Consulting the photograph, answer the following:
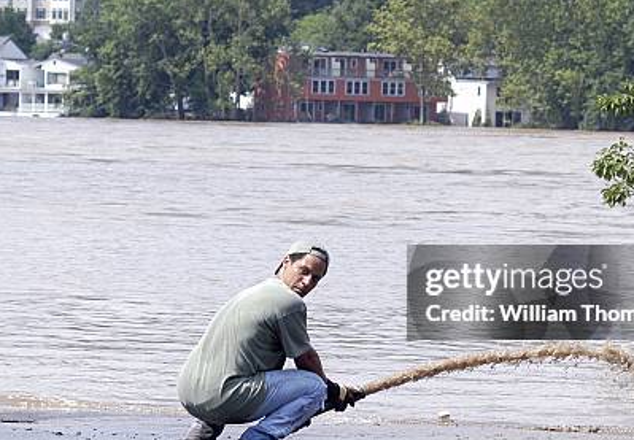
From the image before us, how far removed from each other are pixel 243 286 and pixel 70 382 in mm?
15997

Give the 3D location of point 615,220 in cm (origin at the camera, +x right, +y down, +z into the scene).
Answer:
(800, 0, 6178)

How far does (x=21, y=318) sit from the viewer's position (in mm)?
30422

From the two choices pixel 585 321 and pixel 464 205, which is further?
pixel 464 205

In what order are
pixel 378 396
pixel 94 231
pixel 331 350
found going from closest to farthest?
pixel 378 396, pixel 331 350, pixel 94 231

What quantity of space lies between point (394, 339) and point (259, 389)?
51.9ft

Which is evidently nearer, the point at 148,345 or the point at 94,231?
the point at 148,345

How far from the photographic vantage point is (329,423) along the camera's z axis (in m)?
17.2

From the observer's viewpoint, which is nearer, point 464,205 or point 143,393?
point 143,393

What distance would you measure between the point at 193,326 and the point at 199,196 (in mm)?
42232

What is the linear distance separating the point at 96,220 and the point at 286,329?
151 feet

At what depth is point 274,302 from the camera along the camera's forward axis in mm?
12525

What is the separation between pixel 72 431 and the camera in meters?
15.4

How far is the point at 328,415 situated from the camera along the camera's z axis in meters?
18.2

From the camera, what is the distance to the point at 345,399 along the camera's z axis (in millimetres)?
13223

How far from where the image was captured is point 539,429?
1729cm

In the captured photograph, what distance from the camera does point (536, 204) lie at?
7006cm

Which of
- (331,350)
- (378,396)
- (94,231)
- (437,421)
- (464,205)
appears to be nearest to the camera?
(437,421)

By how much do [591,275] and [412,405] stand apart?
6.99m

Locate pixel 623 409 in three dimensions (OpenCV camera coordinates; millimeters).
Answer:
(2717, 1675, 20467)

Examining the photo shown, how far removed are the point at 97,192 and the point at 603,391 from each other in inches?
2039

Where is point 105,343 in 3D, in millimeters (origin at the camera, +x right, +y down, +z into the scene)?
(-2459, 1442, 26875)

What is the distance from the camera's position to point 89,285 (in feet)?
123
